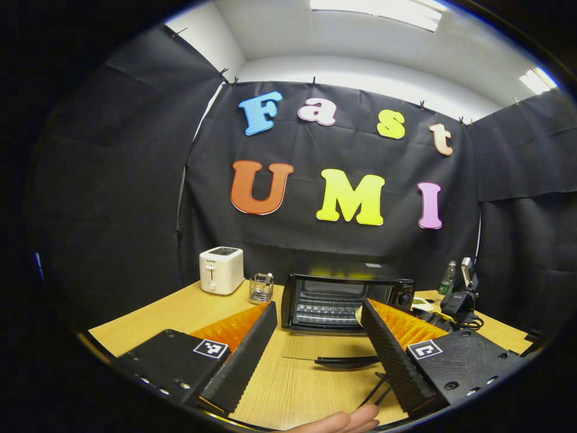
In this image, the depth of the toaster @ column 220, row 270 is roughly 0.58 m.
Along the camera's viewing axis, the surface at column 269, row 101 is 0.97 m out.
Seen from the camera, the surface at column 259, row 281 lies at a depth of 0.59 m.
As for the surface at column 408, row 321 and the surface at column 302, row 194, the farther away is the surface at column 302, row 194.
A straight line from the toaster @ column 220, row 270 to the surface at column 293, row 98 would be 1.09 m long.
Looking through the camera, the surface at column 293, row 98 is about 0.96 m away.
The actual distance between the surface at column 259, row 281 and the surface at column 408, row 321 is close to 0.55 m.
